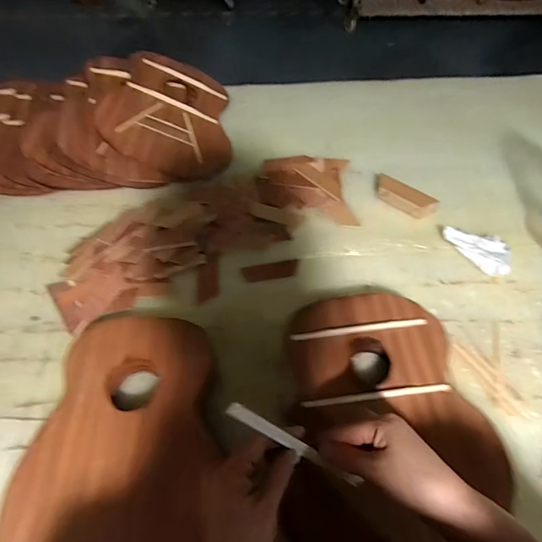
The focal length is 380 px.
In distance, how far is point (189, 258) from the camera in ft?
2.002

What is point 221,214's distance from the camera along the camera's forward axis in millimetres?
643

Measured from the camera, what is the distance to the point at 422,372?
1.545 ft

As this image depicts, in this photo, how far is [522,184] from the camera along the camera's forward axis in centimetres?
68.8

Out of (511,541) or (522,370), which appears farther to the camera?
(522,370)

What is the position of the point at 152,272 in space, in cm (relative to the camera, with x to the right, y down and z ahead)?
(-18.8, 0.2, 60.0)

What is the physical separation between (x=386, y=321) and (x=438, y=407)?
0.386 ft

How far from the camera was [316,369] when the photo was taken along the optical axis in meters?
0.490

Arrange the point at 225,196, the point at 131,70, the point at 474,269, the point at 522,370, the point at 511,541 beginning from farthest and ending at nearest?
the point at 131,70, the point at 225,196, the point at 474,269, the point at 522,370, the point at 511,541

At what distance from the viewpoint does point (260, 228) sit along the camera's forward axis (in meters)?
0.633

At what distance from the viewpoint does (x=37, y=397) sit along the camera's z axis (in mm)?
539

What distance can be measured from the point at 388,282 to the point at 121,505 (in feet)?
1.486

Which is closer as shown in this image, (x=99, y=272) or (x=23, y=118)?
(x=99, y=272)

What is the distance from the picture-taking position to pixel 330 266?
0.609 meters

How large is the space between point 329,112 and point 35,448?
78.4 cm

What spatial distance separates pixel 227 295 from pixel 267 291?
63mm

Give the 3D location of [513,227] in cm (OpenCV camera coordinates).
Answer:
(41.1, -7.4, 64.4)

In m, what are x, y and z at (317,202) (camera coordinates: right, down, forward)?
(0.081, -0.120, 0.663)

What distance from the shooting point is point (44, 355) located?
55.4cm

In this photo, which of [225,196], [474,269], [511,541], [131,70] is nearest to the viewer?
[511,541]

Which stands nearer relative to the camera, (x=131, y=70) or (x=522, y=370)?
(x=522, y=370)

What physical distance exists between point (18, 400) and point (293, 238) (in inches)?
18.36

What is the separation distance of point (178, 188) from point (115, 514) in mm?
494
